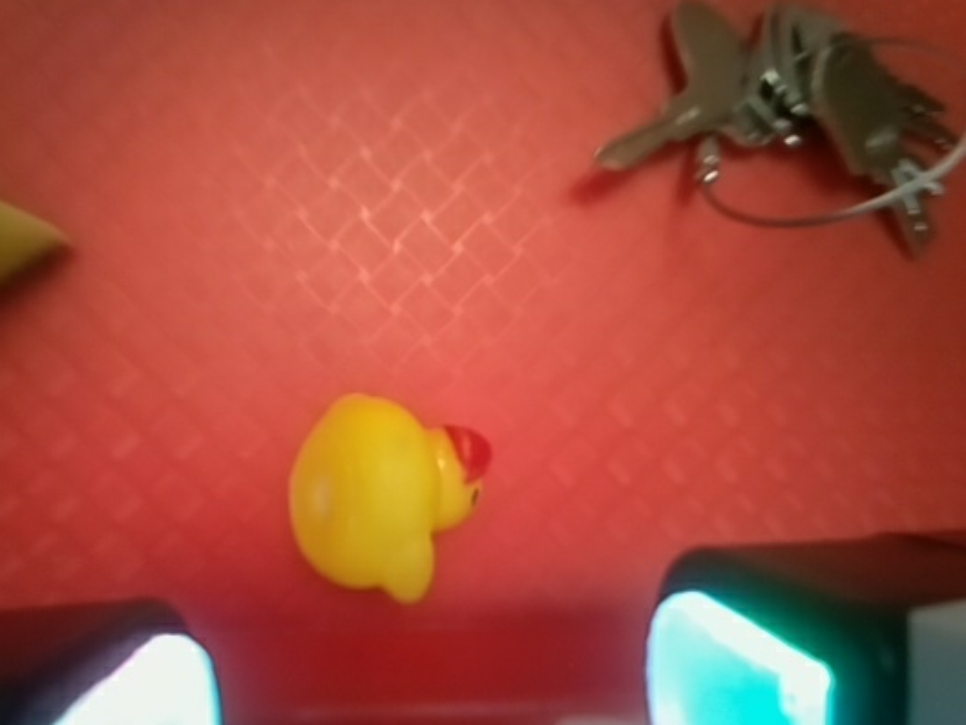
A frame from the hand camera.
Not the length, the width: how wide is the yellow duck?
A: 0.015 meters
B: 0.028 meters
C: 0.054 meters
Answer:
B
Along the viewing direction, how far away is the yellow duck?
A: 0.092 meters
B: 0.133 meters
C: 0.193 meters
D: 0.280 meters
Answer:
A
